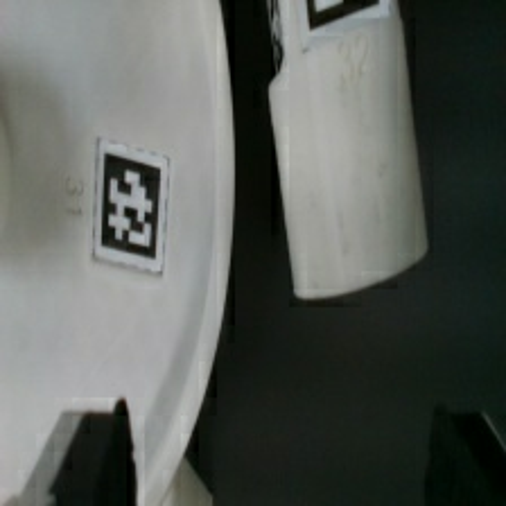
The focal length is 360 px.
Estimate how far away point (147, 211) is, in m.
0.131
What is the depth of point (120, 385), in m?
0.139
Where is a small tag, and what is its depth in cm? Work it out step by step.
Position in the image: (132, 186)
Edges: (95, 205), (165, 208)
Apparent span = √((165 - 95)² + (208 - 205)²) = 70 px
Physical span ≈ 2.5 cm
Depth = focal length × physical span / apparent span = 360 × 2.5 / 70 = 12.9 cm
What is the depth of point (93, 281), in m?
0.133
